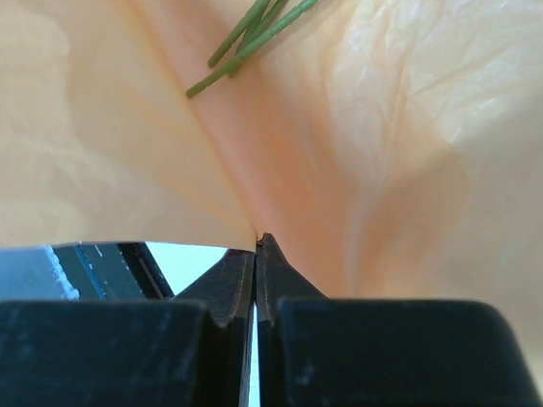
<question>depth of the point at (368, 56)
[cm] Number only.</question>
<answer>17.6</answer>
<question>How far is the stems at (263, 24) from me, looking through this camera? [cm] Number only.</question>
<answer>20.1</answer>
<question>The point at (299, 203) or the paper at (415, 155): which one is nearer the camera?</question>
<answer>paper at (415, 155)</answer>
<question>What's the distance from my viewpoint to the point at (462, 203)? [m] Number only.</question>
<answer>0.169</answer>
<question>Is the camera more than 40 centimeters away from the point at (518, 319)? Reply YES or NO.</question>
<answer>NO.</answer>
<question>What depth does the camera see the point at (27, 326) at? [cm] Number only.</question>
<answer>3.2</answer>
